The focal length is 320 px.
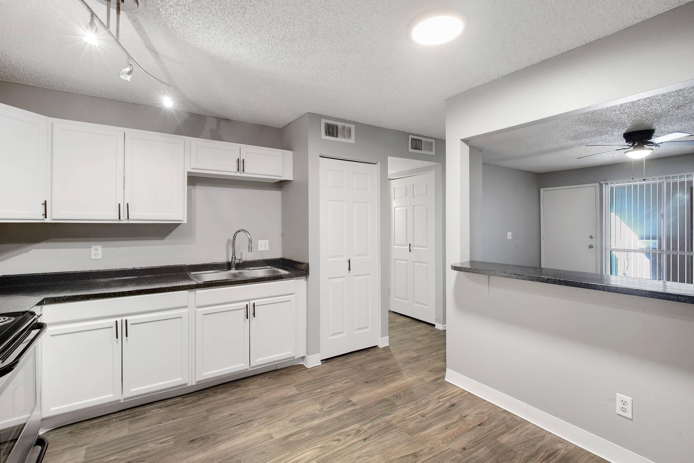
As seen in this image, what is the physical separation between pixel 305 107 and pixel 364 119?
65cm

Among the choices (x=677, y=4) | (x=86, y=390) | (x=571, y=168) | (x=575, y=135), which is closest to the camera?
(x=677, y=4)

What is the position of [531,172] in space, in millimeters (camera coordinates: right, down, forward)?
(3391, -1086, 5941)

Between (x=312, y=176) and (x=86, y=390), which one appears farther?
(x=312, y=176)

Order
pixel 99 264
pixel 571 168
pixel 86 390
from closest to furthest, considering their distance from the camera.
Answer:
1. pixel 86 390
2. pixel 99 264
3. pixel 571 168

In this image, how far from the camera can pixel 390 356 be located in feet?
10.9

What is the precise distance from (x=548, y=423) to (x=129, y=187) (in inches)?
137

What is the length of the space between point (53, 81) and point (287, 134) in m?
1.89

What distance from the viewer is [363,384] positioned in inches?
108

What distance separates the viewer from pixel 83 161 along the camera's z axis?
95.0 inches

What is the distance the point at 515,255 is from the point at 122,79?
5.71 metres

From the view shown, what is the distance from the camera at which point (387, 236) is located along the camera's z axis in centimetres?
361

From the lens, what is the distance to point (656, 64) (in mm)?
1697

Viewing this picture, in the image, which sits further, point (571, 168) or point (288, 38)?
point (571, 168)

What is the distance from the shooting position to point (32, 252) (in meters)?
2.48

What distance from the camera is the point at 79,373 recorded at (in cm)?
216

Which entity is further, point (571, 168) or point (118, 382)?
point (571, 168)

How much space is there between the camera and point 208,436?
208 cm

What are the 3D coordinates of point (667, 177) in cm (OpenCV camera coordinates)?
(450, -76, 454)

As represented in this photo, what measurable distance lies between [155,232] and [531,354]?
10.6 ft

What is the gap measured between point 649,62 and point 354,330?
300cm

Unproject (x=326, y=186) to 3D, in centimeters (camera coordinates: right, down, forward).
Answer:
(-20, -44, 321)

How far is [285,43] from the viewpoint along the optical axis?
6.40 feet
